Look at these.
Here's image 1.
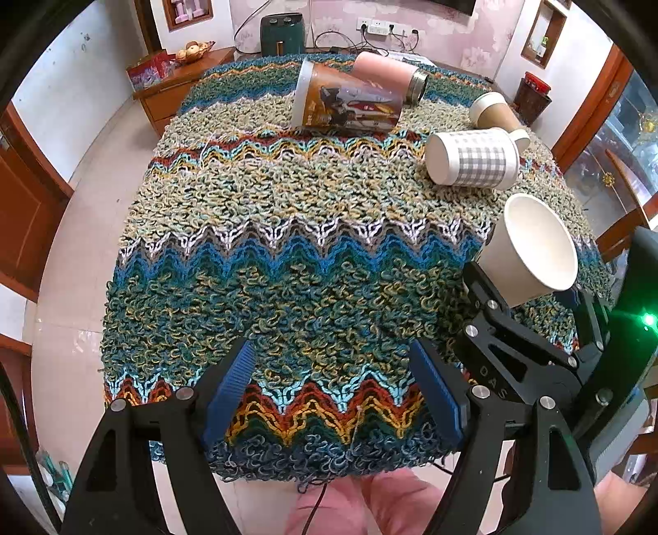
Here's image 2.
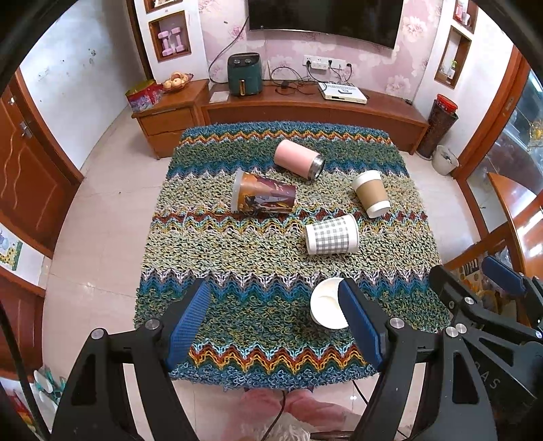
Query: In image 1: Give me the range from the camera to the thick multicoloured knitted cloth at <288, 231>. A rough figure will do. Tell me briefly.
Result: Depth: 210 mm.
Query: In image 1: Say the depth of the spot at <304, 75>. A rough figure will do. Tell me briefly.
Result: Roughly 191 mm.
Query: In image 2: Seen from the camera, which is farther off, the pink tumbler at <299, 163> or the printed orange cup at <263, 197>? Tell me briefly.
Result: The more distant is the pink tumbler.
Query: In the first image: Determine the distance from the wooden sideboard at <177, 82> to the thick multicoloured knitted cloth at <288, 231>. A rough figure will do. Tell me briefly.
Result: My estimate is 1250 mm.
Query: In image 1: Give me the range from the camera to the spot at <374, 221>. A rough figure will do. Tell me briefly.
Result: Roughly 218 mm.
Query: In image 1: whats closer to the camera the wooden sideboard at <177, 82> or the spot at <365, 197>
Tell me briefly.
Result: The spot at <365, 197> is the nearer one.
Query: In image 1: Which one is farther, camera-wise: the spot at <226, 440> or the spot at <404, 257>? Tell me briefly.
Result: Probably the spot at <404, 257>.
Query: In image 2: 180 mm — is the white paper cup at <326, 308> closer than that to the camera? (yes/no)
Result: no
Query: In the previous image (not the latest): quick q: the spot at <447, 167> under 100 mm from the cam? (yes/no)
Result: no
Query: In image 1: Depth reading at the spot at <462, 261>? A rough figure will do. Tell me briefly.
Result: 205 mm, roughly.
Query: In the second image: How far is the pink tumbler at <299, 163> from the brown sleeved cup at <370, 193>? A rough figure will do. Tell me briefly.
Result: Approximately 162 mm.
